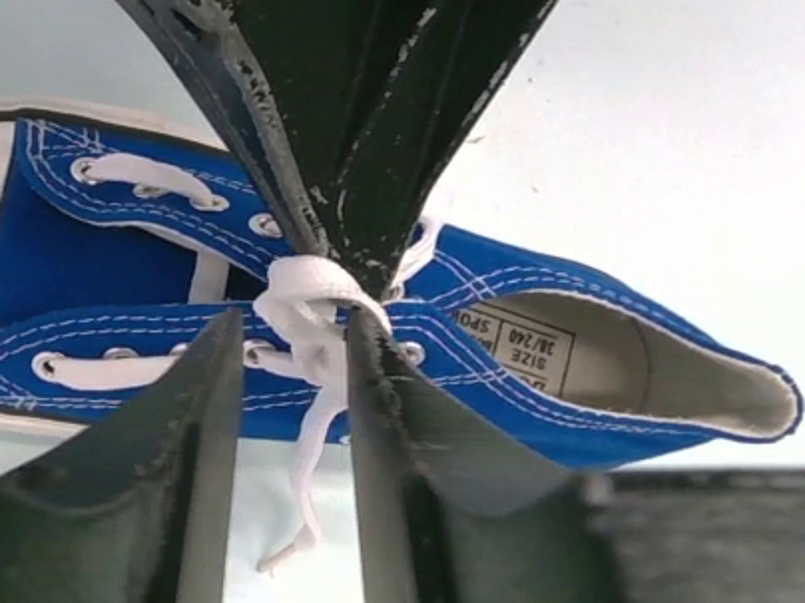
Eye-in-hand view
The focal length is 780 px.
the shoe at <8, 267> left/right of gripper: left
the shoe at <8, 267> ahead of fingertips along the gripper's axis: 3.3 cm
